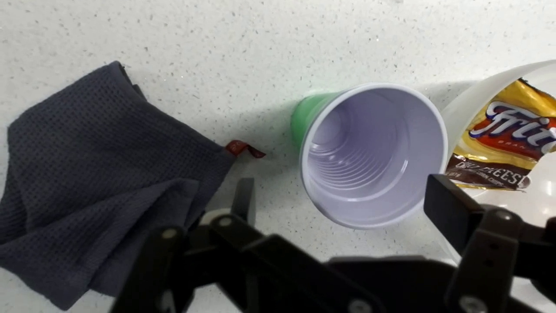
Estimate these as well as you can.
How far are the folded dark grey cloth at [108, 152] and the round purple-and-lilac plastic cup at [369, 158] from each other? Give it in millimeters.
About 214 millimeters
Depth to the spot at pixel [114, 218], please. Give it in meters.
About 0.260 meters
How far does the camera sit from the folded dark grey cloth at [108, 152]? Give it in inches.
About 10.4 inches
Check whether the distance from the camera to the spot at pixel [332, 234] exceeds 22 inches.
No
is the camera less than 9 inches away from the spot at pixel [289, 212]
No
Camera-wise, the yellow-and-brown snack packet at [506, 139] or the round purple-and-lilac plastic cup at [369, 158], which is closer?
The round purple-and-lilac plastic cup
